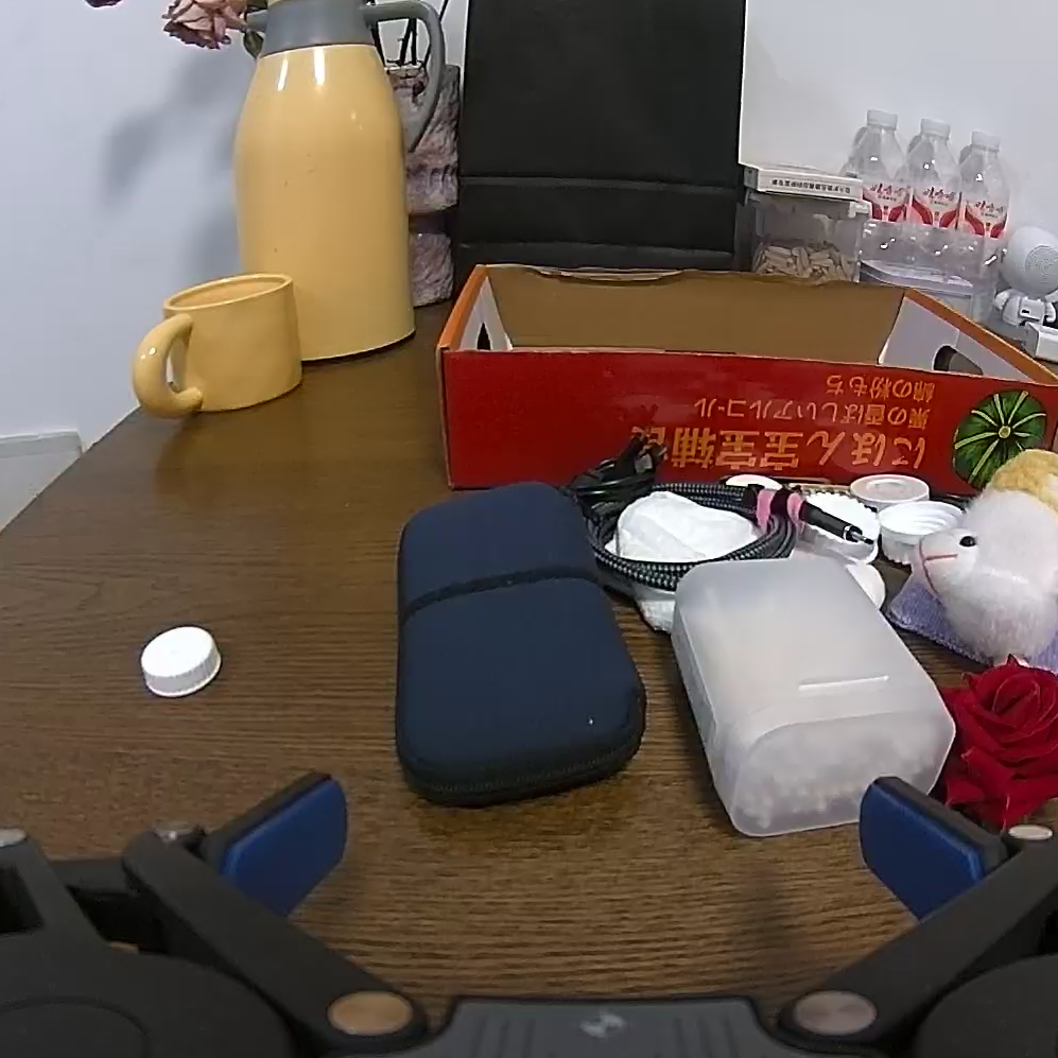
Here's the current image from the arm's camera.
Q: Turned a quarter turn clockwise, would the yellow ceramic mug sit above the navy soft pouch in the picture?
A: yes
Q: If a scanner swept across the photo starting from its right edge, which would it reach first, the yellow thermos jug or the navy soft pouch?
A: the navy soft pouch
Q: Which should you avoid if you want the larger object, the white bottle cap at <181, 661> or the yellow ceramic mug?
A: the white bottle cap
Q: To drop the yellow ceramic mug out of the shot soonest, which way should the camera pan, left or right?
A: right
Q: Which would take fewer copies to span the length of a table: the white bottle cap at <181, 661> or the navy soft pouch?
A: the navy soft pouch
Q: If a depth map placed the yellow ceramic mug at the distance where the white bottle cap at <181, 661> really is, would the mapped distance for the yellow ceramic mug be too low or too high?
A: too low
